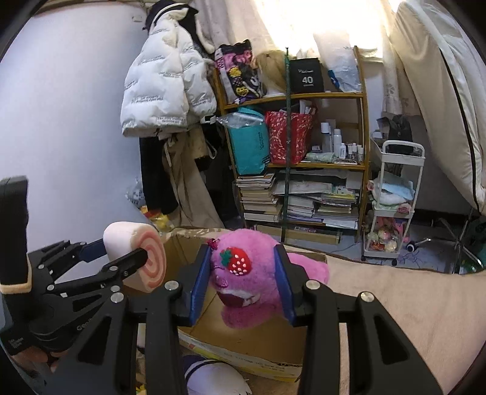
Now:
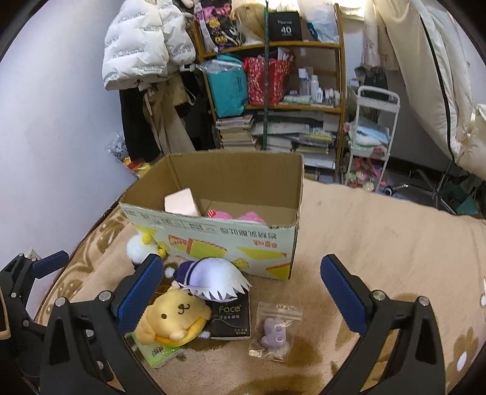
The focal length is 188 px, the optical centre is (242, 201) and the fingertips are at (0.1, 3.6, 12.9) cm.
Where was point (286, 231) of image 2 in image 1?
[295, 368]
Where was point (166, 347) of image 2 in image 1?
out of view
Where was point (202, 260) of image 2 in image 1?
[204, 365]
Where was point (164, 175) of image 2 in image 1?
[170, 253]
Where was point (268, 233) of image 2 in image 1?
[275, 366]
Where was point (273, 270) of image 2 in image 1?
[280, 379]
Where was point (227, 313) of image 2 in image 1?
out of view
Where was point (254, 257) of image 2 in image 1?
[260, 371]
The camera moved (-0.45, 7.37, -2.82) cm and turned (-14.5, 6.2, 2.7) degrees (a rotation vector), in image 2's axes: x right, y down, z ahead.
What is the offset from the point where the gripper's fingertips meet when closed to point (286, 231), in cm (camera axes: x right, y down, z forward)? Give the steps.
In image 1: (295, 368)
Lens distortion: too large to triangulate
Estimated depth ≈ 16.2 cm
Right of the camera = (x − centre x) × depth / focal length = (286 − 242) × 16.2 / 188 = 3.8 cm
Down from the camera = (y − centre y) × depth / focal length = (231 − 201) × 16.2 / 188 = 2.6 cm
From the fingertips = (right, down, depth) − fingertips = (3.8, 2.6, 16.2) − (0.1, 3.6, 12.9) = (3.7, -1.0, 3.3) cm
Between the fingers? no
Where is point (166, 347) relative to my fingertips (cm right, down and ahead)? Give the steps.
In image 1: out of view, so can't triangulate
Estimated depth ≈ 16.0 cm
Right of the camera ≈ -9.0 cm
Down from the camera ≈ 17.3 cm
From the fingertips = (right, down, depth) − fingertips = (-9.0, 17.3, 16.0) − (0.1, 3.6, 12.9) = (-9.1, 13.7, 3.1) cm
Between the fingers? no
